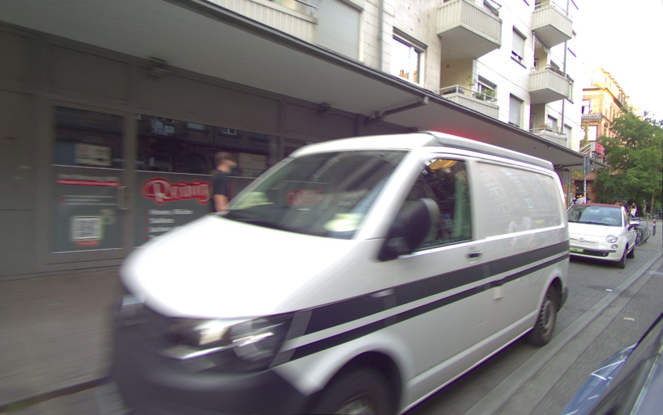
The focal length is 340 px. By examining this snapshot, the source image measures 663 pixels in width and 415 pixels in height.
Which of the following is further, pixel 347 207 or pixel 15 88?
pixel 15 88

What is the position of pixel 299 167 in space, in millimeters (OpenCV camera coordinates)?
(-245, -311, 3106)

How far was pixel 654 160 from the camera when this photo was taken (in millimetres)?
35914

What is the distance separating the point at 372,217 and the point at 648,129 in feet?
168

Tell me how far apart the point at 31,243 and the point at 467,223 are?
5786 millimetres

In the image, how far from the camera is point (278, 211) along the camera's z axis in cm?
259

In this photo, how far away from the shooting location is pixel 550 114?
18.3m

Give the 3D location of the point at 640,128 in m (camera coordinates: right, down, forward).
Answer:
(36.48, -8.35, 39.95)

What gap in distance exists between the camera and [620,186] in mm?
40389

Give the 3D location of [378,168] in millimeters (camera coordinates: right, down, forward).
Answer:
(322, -206, 2125)

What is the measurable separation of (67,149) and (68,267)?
23.5ft

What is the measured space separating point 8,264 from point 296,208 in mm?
4816

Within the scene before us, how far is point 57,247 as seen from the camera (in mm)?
5081

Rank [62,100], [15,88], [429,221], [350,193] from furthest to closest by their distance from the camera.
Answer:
1. [62,100]
2. [15,88]
3. [429,221]
4. [350,193]

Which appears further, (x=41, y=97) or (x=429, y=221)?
(x=41, y=97)

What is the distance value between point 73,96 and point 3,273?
2.58m

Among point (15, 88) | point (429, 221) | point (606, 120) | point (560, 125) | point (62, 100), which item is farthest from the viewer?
point (606, 120)

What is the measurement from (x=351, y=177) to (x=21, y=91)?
17.3 feet

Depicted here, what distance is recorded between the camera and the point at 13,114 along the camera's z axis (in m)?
4.73

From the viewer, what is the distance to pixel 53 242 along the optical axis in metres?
5.05

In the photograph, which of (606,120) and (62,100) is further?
(606,120)

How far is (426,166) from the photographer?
233cm

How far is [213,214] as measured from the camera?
112 inches
